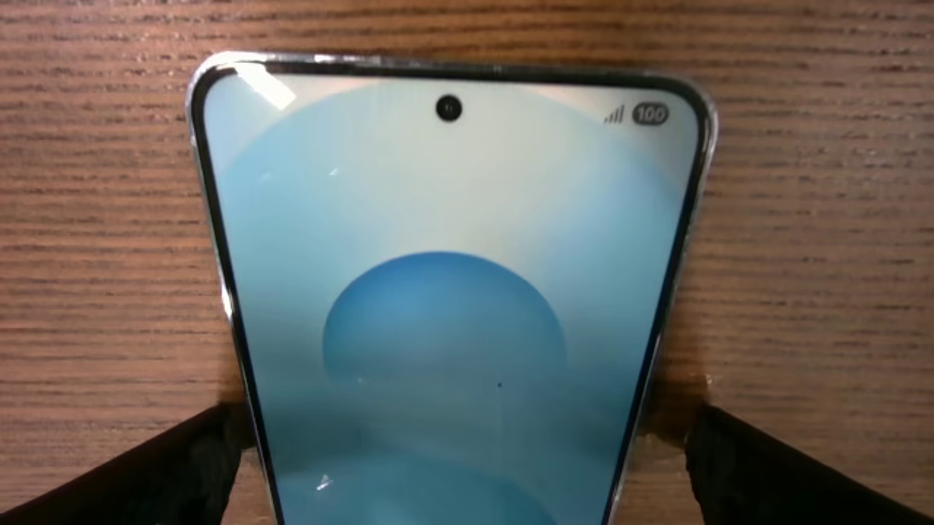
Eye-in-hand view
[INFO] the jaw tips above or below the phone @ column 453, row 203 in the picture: below
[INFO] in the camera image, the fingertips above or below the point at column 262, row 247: below
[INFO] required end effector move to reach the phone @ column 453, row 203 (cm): left by 0.1, then up by 5.0, then back by 0.5
